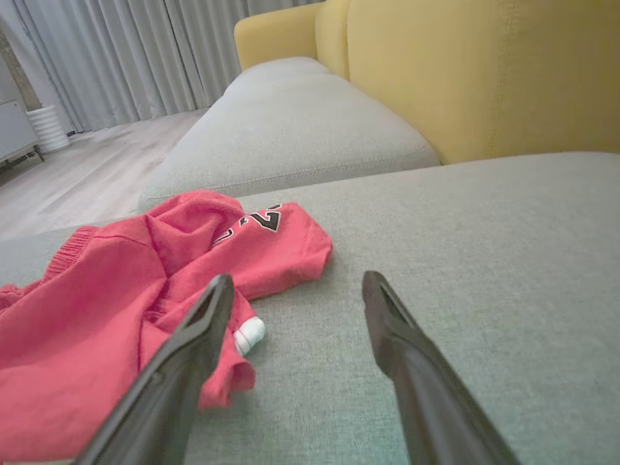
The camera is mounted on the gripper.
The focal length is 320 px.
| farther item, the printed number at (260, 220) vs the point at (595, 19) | The point at (595, 19). |
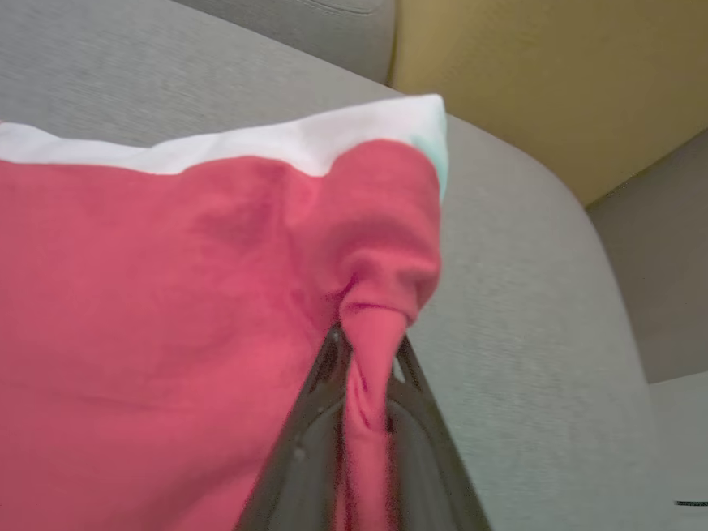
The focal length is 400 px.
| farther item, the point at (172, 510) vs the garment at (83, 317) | The garment at (83, 317). |
